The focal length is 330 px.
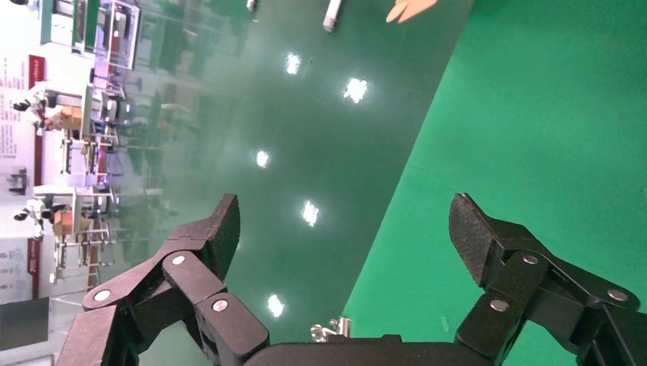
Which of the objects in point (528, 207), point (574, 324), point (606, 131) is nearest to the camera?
point (574, 324)

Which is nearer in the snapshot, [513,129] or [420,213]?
[513,129]

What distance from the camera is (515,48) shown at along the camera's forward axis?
0.950 feet

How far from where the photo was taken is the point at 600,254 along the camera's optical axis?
245 mm

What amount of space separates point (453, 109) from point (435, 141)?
0.04 meters

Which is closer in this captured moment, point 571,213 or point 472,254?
point 472,254

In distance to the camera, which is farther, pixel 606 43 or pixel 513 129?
pixel 513 129

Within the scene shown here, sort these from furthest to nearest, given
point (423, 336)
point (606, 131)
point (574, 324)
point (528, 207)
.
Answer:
point (423, 336) → point (528, 207) → point (606, 131) → point (574, 324)

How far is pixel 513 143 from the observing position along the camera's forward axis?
0.29m

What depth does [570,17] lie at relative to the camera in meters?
0.26

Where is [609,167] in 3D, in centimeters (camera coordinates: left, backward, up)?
(-20.9, -24.1, 1.4)

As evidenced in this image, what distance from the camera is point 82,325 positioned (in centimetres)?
8.3

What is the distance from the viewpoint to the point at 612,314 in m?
0.09

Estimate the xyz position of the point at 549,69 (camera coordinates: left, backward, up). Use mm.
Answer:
(-184, -269, 97)

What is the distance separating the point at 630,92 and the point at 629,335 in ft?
0.76

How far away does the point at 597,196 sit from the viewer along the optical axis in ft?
0.81

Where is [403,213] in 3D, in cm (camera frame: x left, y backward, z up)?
(-8.9, -37.7, -3.0)

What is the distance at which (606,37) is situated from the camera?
24.3cm

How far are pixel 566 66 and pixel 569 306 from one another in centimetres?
24.3

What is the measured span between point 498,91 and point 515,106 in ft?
0.07

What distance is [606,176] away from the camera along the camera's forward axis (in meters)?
0.24

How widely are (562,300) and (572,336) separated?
12 millimetres
